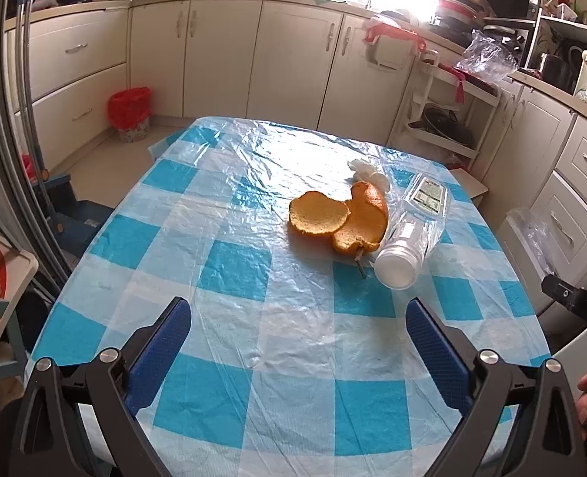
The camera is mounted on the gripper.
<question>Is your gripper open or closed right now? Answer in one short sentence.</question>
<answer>My gripper is open.</answer>
<question>Is the crumpled white tissue near (368, 171) located more distant from the camera compared to the red-lined bin near (130, 111)?</question>
<answer>Nope</answer>
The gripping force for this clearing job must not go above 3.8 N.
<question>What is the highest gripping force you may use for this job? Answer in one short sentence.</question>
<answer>The highest gripping force I may use is 3.8 N.</answer>
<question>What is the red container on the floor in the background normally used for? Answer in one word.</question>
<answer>Rubbish</answer>
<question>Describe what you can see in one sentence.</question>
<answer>A table with a blue and white checked plastic cover holds pieces of orange peel, a crumpled white tissue and a clear bottle lying on its side, with white kitchen cabinets behind it.</answer>
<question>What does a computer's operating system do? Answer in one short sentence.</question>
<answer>It manages the computer's hardware and lets other programs run.</answer>
<question>what depth is the blue-checked table near (229, 271) at
Roughly is fine.</question>
<answer>21 centimeters</answer>
<question>Tell which is farther away: point (75, 226) or point (329, 362).</question>
<answer>Point (75, 226)</answer>
